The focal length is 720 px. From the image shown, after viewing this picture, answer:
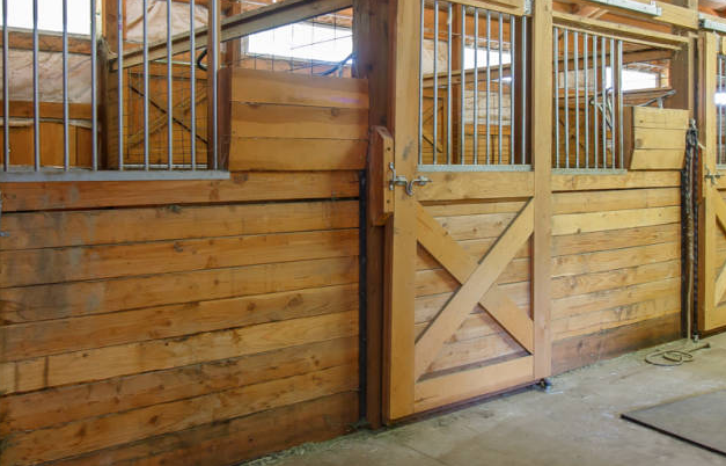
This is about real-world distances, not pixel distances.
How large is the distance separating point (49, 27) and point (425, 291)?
20.8 feet

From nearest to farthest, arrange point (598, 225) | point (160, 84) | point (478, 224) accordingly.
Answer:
point (478, 224) < point (598, 225) < point (160, 84)

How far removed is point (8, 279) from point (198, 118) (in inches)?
143

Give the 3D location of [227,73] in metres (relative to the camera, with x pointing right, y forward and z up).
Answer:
(-0.54, 2.81, 0.64)

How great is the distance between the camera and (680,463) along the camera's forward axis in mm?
2969

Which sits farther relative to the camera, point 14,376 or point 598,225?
point 598,225

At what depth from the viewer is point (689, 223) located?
499cm

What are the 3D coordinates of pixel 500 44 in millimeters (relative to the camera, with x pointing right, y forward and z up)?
(744, 3782, 1018)

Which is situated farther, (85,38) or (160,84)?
(85,38)

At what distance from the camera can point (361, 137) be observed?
3215 mm

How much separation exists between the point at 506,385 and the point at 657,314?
1606 mm

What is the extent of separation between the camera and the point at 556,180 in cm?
411

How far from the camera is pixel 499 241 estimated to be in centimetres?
377

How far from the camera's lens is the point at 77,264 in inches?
98.0

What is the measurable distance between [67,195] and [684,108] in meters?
4.20

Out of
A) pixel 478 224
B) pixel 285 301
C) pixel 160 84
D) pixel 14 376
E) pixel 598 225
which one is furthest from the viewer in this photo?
pixel 160 84

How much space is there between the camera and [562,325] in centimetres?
424

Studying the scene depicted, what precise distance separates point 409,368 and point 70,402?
58.6 inches

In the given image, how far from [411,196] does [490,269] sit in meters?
0.70

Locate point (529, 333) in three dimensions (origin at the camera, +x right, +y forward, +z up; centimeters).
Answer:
(92, 399, -55)

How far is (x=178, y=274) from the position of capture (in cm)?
272

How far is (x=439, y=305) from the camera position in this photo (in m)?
3.55

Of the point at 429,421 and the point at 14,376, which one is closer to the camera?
the point at 14,376
